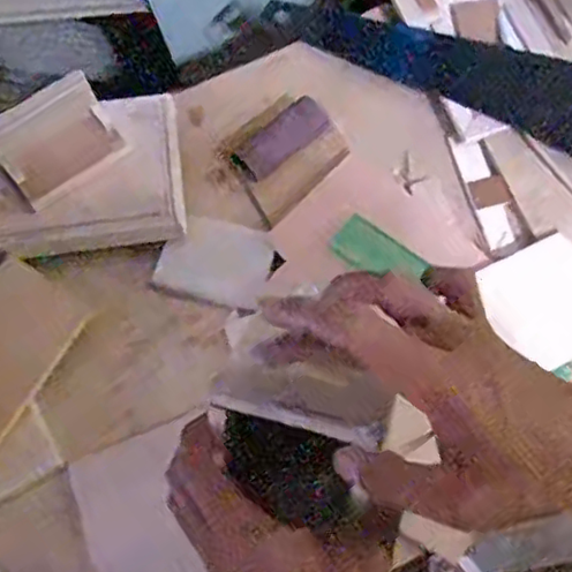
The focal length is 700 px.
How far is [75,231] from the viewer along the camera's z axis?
667 millimetres

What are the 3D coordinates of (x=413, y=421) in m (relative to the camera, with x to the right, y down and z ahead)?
(0.062, 0.066, 0.335)

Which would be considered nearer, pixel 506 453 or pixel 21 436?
pixel 506 453

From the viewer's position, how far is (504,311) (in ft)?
2.209

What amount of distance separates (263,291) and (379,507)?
0.373 meters

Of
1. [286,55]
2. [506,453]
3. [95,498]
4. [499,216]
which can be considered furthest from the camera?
[286,55]

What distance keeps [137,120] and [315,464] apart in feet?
1.437

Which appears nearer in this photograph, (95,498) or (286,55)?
(95,498)

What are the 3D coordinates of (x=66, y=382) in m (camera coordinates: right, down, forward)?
(-0.202, 0.089, 0.648)

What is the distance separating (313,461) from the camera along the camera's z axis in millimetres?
342

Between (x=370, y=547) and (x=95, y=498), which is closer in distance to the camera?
(x=370, y=547)

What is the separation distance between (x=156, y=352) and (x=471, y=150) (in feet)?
1.229

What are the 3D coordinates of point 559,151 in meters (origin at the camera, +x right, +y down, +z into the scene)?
(0.276, -0.135, 0.708)

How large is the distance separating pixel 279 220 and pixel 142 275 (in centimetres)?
14.2

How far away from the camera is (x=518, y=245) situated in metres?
0.690

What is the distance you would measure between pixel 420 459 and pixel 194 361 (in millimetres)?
371

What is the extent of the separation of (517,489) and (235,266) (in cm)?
41.3

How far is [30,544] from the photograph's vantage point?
0.608 m

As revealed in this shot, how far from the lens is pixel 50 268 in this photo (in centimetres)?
66.5

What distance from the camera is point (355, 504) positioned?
13.15 inches

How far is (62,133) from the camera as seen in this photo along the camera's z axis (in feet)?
2.167

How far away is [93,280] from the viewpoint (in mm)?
672

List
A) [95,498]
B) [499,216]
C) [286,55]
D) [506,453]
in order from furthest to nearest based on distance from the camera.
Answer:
[286,55], [499,216], [95,498], [506,453]
